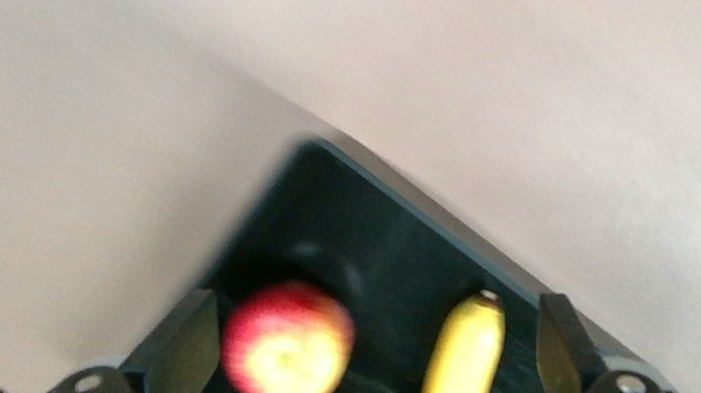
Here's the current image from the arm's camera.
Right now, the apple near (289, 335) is 18.4 cm from the gripper tips.
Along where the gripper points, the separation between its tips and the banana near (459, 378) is 17.1 cm.
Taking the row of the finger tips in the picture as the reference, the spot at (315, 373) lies below it.
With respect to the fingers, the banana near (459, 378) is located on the right.
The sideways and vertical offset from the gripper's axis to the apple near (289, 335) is 6.3 cm left and 8.2 cm down.
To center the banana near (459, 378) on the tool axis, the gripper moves 4.0 cm right and 11.9 cm down.
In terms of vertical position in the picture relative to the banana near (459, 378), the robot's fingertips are further up.
